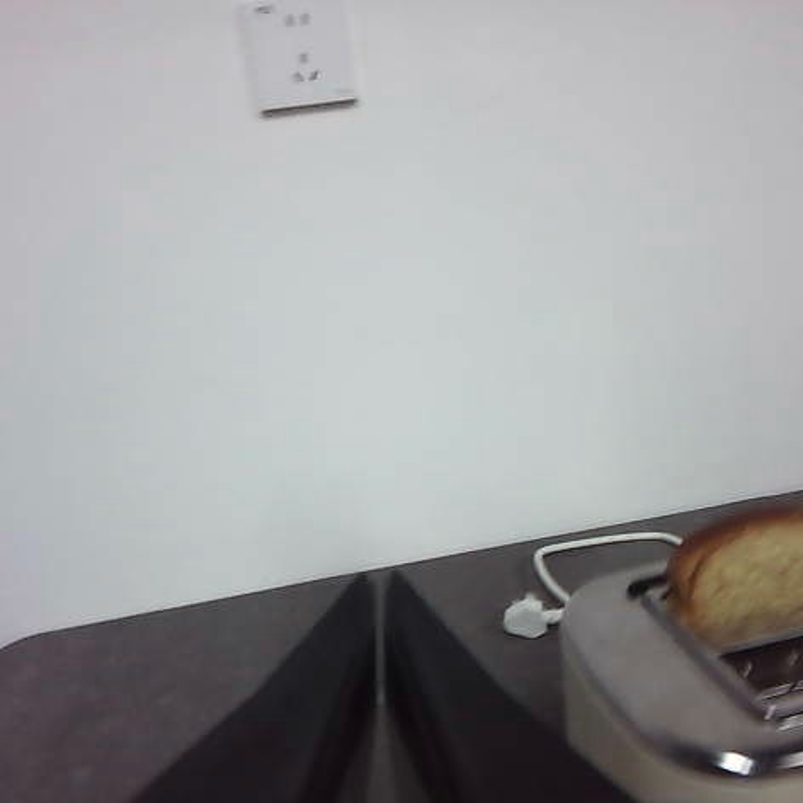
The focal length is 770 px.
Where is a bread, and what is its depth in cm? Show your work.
Position in the image: (759, 574)
Endpoints: (746, 514), (775, 632)
Span in the image = sqrt((775 - 746)^2 + (632 - 514)^2) = 122 px
True span ≈ 6.1 cm
Depth = focal length * true span / span in the image = 770 * 6.1 / 122 = 38.5 cm
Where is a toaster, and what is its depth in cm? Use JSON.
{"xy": [788, 723], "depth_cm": 32.7}
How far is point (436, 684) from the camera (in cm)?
8.6
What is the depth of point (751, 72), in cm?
77.7
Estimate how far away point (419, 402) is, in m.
0.80
